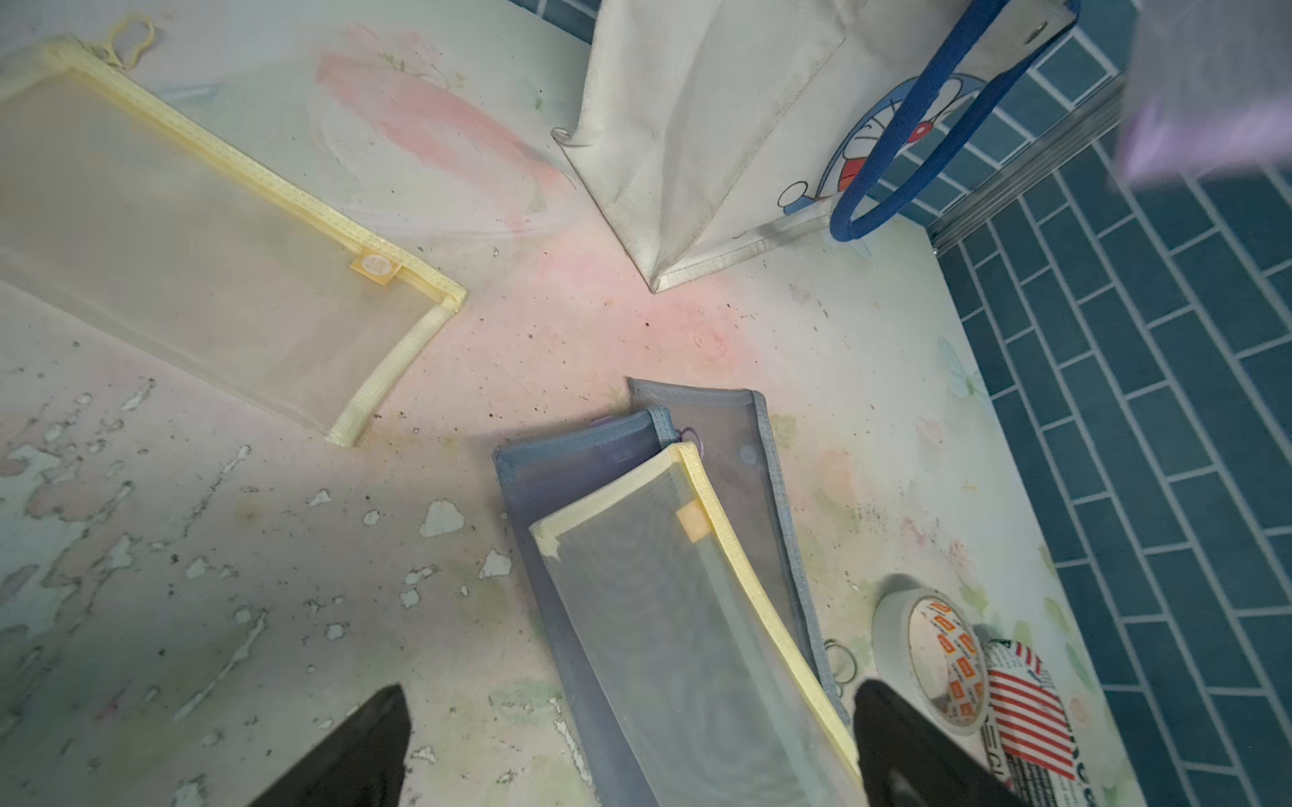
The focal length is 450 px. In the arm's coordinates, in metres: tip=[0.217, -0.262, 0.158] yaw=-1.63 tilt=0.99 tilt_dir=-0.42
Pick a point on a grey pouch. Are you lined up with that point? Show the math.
Grey pouch: at (724, 415)
Going straight down, the gripper lands at: (481, 671)
Gap right in the image: about 0.157 m
Gap up in the image: about 0.160 m
Image right, in the arm's axes = (cos(yaw), sin(yaw)) = (cos(-1.63), sin(-1.63)) = (-0.059, -0.998)
Image up, in the arm's axes = (-sin(yaw), cos(yaw)) = (0.998, -0.059)
Move = gap right * image right + gap up * image up = 0.157 * (-0.059, -0.998) + 0.160 * (0.998, -0.059) = (0.150, -0.166) m
New position = tip + move = (0.217, -0.262) + (0.150, -0.166) = (0.367, -0.428) m
Distance to move = sqrt(0.150^2 + (-0.166)^2) = 0.224 m
Lined up (within 0.02 m)? 0.224 >= 0.02, so no
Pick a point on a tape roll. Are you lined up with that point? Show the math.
Tape roll: at (930, 665)
Going straight down, the gripper lands at: (481, 671)
Gap right in the image: about 0.345 m
Gap up in the image: about -0.002 m
Image right, in the arm's axes = (cos(yaw), sin(yaw)) = (cos(-1.63), sin(-1.63)) = (-0.059, -0.998)
Image up, in the arm's axes = (-sin(yaw), cos(yaw)) = (0.998, -0.059)
Move = gap right * image right + gap up * image up = 0.345 * (-0.059, -0.998) + (-0.002) * (0.998, -0.059) = (-0.022, -0.344) m
New position = tip + move = (0.217, -0.262) + (-0.022, -0.344) = (0.195, -0.606) m
Distance to move = sqrt((-0.022)^2 + (-0.344)^2) = 0.345 m
Lined up (within 0.02 m)? 0.345 >= 0.02, so no
